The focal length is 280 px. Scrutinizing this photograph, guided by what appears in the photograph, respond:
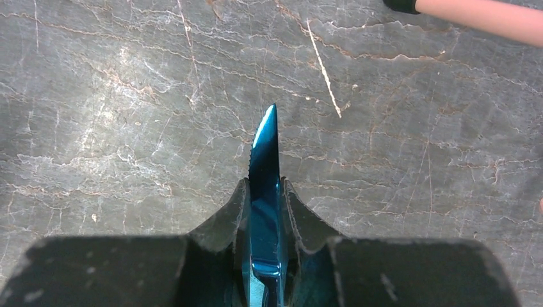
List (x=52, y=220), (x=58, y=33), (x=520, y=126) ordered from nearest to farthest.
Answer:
(x=58, y=33) < (x=52, y=220) < (x=520, y=126)

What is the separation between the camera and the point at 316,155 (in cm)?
20.3

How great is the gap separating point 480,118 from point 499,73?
0.113 ft

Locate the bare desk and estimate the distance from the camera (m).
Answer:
(128, 96), 0.176 m

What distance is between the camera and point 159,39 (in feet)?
0.56

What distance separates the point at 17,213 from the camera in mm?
184

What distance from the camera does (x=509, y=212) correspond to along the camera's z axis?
0.24m

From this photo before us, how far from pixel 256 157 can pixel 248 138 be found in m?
0.06

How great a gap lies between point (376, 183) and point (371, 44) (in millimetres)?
102

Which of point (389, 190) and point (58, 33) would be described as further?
point (389, 190)

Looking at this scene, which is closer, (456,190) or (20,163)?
(20,163)

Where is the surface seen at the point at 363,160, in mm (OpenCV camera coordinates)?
(70, 5, 209)

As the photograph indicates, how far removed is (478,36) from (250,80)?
167mm

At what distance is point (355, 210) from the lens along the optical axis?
21.8 cm

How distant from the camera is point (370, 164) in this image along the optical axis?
0.689ft

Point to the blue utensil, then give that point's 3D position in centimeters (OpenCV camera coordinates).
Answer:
(264,192), at (-0.3, 1.9, 13.5)

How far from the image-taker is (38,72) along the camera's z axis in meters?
0.17

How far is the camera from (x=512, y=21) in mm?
126

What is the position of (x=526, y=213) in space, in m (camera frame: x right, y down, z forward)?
(0.226, 0.052, 0.242)
